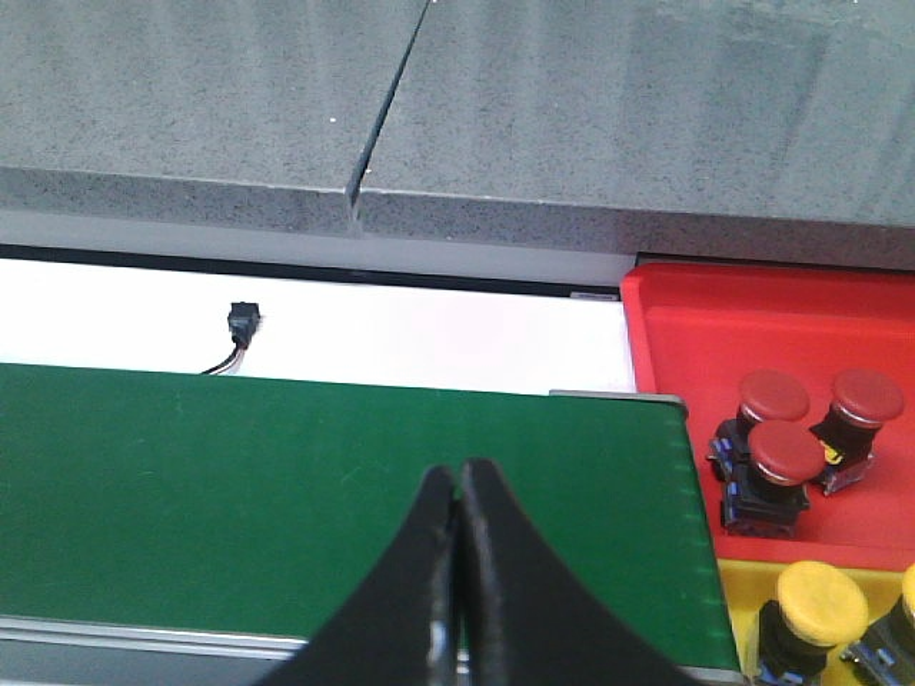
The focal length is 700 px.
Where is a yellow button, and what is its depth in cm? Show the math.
Location: (824, 606)
Edge pixels: (779, 603), (865, 603)
Span in pixels = 865 - 779 = 86 px
Real span: about 3.6 cm
Depth = focal length * real span / span in pixels = 700 * 3.6 / 86 = 29.3 cm
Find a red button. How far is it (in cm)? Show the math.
Location: (787, 450)
Edge pixels: (787, 422), (787, 485)
Span in pixels = 485 - 422 = 63 px
Real span: about 3.5 cm
Depth = focal length * real span / span in pixels = 700 * 3.5 / 63 = 38.9 cm
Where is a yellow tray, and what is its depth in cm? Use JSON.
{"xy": [748, 582], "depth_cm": 37.4}
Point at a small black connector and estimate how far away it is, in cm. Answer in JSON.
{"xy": [246, 313], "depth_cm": 53.7}
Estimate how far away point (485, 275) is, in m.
0.584
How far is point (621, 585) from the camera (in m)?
0.322
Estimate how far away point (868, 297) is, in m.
0.545
